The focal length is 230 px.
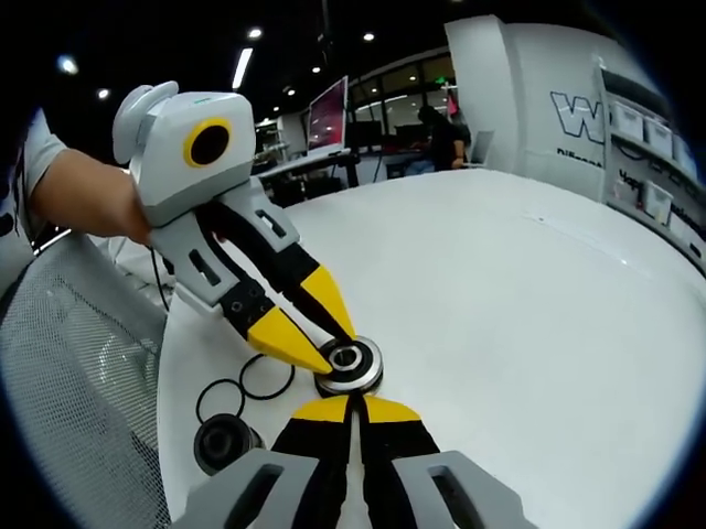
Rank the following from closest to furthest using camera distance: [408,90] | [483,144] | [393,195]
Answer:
[393,195] → [483,144] → [408,90]

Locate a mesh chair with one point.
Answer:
(78,364)

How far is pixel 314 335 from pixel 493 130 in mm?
2137

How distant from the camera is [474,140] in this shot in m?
1.537

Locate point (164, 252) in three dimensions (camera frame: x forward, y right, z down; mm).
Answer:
(95, -102, -15)

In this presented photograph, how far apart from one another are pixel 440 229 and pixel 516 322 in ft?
0.649

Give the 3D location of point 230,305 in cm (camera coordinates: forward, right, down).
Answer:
(10.6, -6.3, 1.2)

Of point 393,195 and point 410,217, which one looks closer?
point 410,217

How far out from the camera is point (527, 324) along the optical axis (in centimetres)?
14.9

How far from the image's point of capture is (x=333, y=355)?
5.26 inches

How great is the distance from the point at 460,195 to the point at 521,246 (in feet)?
0.901

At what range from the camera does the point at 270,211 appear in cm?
13.9

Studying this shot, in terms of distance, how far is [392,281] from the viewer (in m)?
0.225

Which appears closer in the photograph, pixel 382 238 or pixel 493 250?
pixel 493 250

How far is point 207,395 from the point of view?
0.443 ft

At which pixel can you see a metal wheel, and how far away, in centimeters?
(350, 364), 12.9 centimeters

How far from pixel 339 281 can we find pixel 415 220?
191mm

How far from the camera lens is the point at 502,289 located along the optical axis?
190 mm

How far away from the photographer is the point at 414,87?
2320 millimetres
